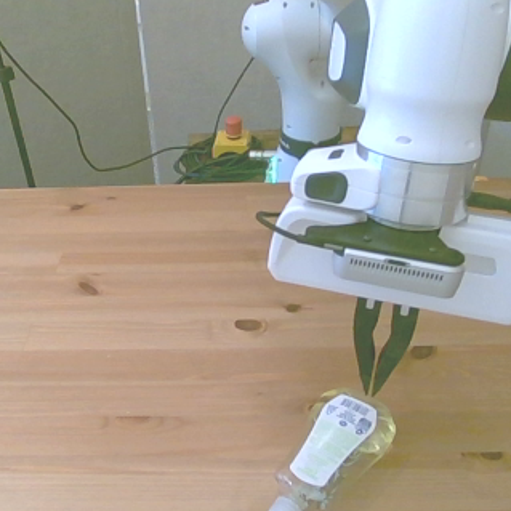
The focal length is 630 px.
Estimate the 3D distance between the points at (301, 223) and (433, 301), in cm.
11.6
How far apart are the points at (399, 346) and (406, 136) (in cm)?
18.5
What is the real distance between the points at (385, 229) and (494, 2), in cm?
16.4
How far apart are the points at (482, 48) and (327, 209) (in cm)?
15.0
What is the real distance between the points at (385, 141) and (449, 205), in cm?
6.3
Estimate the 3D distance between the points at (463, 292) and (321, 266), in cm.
10.7
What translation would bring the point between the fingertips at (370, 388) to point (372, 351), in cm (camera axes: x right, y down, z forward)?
-0.5, -3.7, -2.7
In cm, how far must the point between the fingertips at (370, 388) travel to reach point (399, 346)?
5.9
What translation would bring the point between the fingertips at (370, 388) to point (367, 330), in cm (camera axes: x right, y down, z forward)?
-1.1, -5.6, -3.4
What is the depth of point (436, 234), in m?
0.46
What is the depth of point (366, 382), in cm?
53.4
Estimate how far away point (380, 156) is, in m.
0.43
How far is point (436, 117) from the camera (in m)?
0.41
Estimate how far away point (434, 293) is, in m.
0.48
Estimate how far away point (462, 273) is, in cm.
46.4
